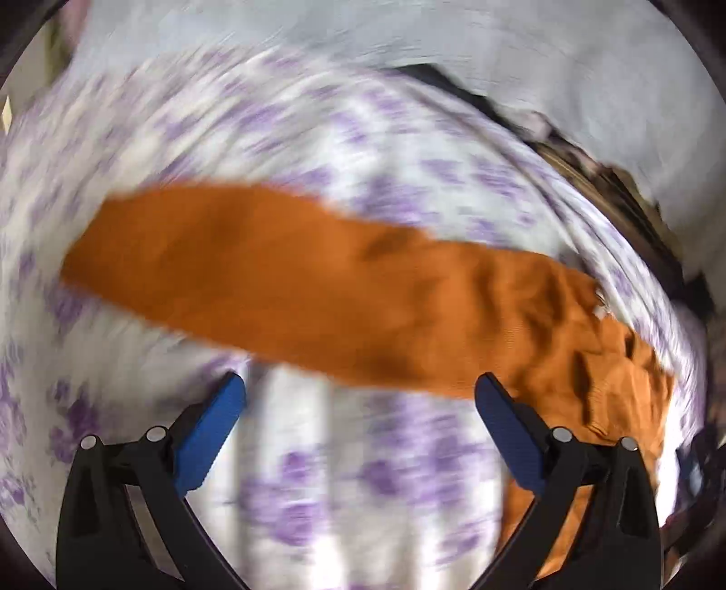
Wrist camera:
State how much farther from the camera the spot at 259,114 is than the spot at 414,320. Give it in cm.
approx. 5.3 centimeters
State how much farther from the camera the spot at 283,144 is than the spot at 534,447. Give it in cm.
approx. 12.0 centimeters
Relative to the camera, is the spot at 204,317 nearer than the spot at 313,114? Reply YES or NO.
YES
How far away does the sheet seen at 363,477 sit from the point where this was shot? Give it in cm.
approx. 10.4 centimeters
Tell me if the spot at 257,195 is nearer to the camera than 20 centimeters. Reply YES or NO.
YES
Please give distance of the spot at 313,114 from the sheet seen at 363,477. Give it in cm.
approx. 26.5 centimeters
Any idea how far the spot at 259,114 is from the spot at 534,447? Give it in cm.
approx. 28.1 centimeters
